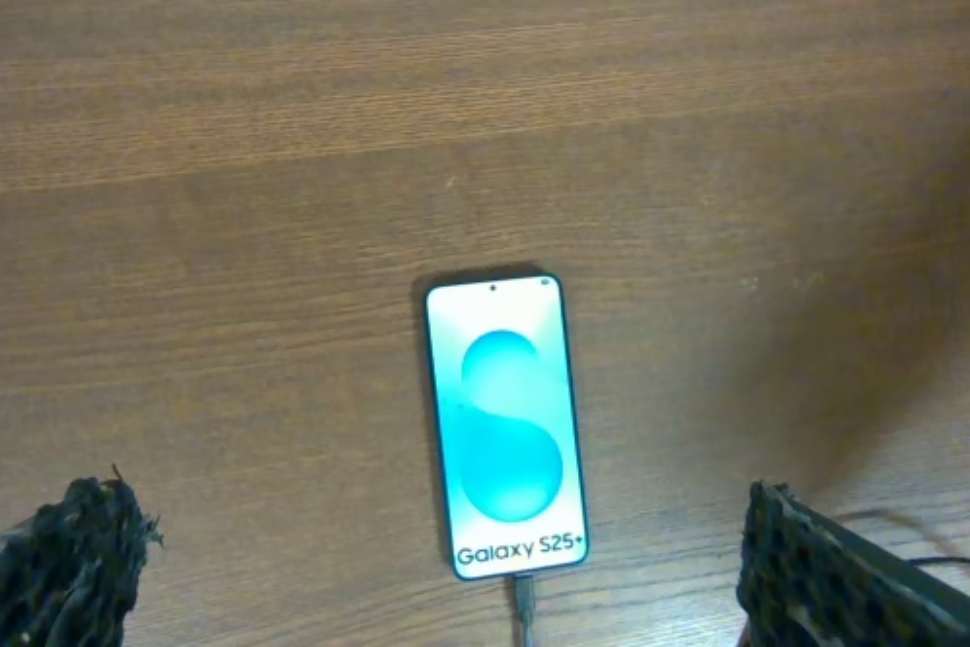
Check the length of the phone. I need it in inches.
6.2 inches

What's the grasp width for the phone? I need it in inches.
2.9 inches

